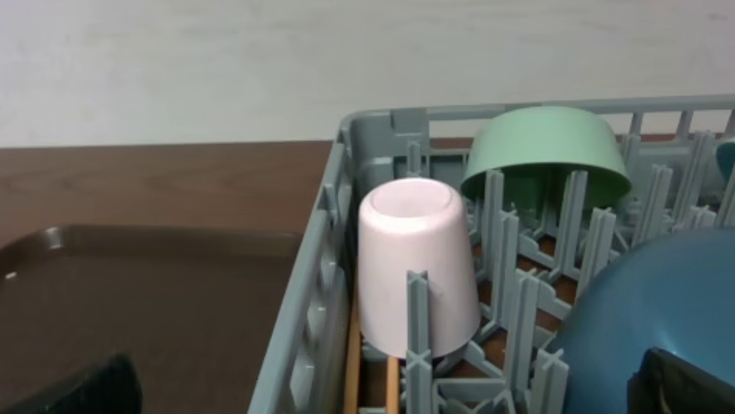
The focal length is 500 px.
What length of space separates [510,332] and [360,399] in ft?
0.30

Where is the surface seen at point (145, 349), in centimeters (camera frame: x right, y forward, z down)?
(-14.9, 33.9, 9.7)

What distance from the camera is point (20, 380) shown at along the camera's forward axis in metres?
0.32

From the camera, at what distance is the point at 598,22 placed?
52.4cm

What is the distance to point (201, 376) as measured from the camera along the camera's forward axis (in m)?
0.32

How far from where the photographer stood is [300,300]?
0.728 ft

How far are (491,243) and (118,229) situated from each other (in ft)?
1.10

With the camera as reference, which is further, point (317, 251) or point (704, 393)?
point (317, 251)

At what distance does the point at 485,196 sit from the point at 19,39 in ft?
2.01

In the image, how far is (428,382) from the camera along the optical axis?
0.25m

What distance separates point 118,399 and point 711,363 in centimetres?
17.6

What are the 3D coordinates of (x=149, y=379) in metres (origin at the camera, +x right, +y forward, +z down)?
(-0.137, 0.316, 0.109)

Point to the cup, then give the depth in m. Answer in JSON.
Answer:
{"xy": [414, 263], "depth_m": 0.256}

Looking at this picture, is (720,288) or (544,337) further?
(544,337)

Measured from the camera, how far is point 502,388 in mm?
273

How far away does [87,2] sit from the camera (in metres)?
0.58

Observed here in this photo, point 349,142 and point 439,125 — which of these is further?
point 439,125

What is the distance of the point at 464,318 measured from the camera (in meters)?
0.28
